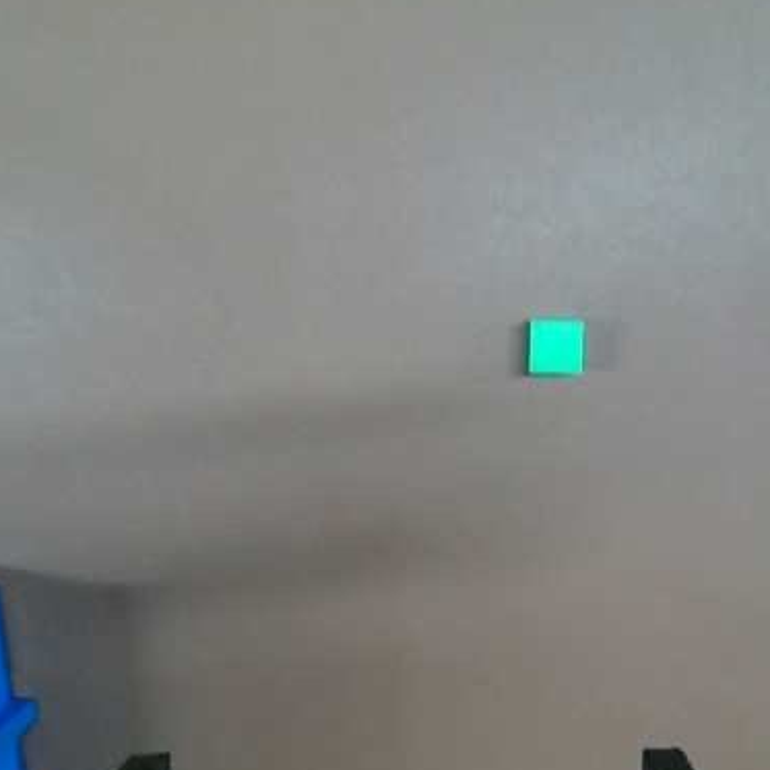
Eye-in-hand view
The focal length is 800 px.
Input: Give the horizontal offset in the image from the fingertips to the small bright green solid cube at (554, 337).
Options: 7.5cm to the right | 7.5cm to the left
Output: 7.5cm to the right
Input: fingertips to the small bright green solid cube at (554, 337), forward component along the gripper's axis only?
Options: 24.6cm | 37.7cm | 16.0cm | 10.4cm
Output: 37.7cm
Input: gripper cam: up or down to line up with the small bright green solid cube at (554, 337)?
Options: down | up
Output: up
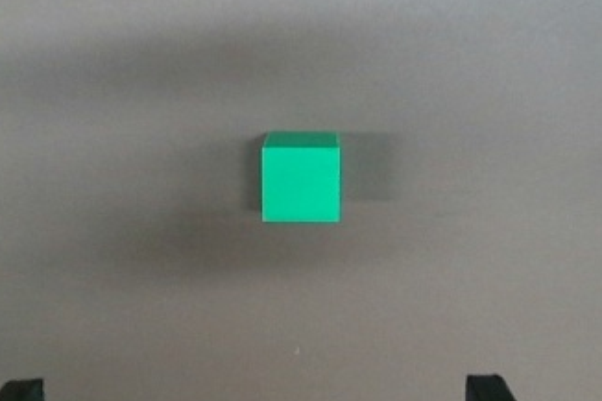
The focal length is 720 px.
Input: Give the horizontal offset in the image from the fingertips to the small bright green solid cube at (301, 161). (in cm)
Output: 1.1cm to the right
Input: fingertips to the small bright green solid cube at (301, 161), forward component along the gripper's axis only?
Options: 16.5cm | 24.5cm
Output: 16.5cm
Input: gripper cam: up or down to line up with the small bright green solid cube at (301, 161)?
Options: down | up
Output: up
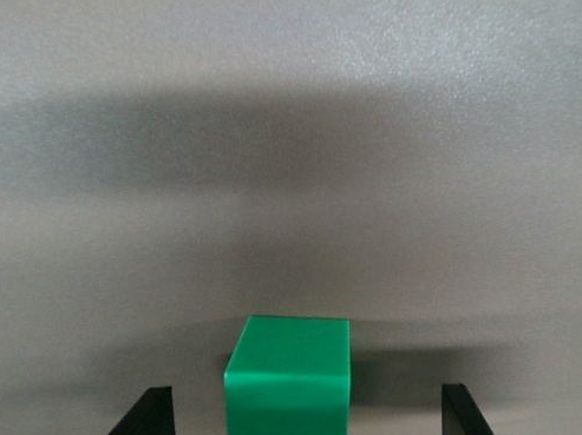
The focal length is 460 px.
Input: Give the horizontal offset in the image from the fingertips to the small bright green solid cube at (289, 367). (in cm)
Output: 0.3cm to the left
Input: gripper cam: up or down to line up with the small bright green solid cube at (289, 367)?
Options: up | down
Output: up
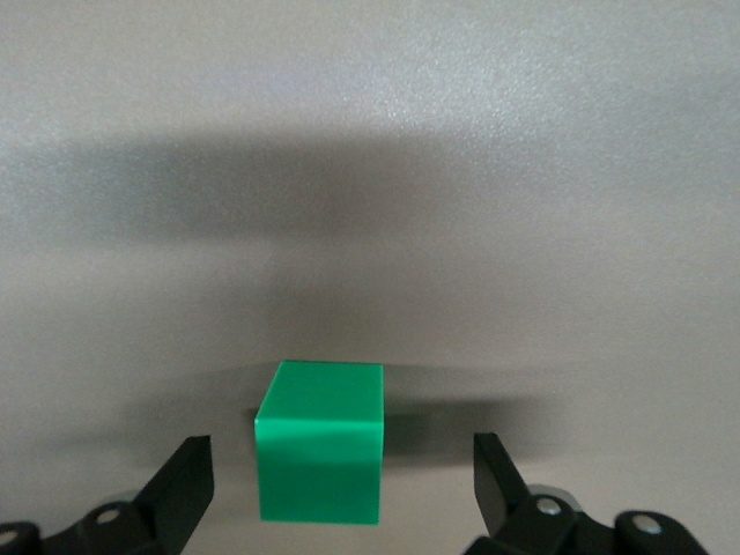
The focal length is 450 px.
Input: Give the horizontal offset in the image from the fingertips to the small bright green solid cube at (319, 416). (in cm)
Output: 0.4cm to the left
Input: gripper cam: up or down to line up with the small bright green solid cube at (319, 416)?
Options: down | up
Output: up
